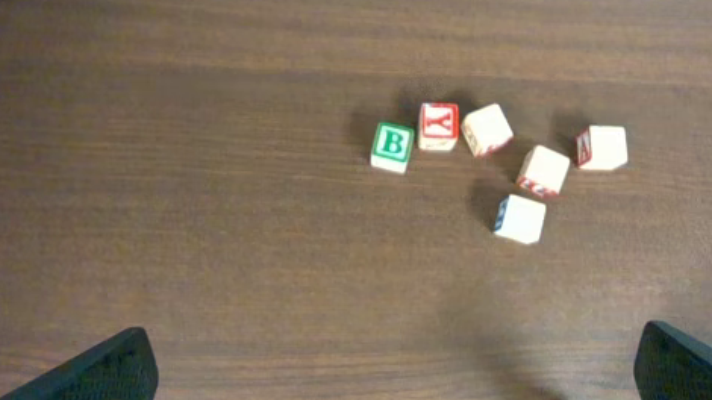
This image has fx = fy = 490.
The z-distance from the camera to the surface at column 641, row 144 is 0.426 metres.
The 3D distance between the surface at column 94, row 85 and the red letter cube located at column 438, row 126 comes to 0.304 metres.
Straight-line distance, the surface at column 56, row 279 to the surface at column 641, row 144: 0.511 metres.
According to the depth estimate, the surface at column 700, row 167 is 0.420 metres from the camera.
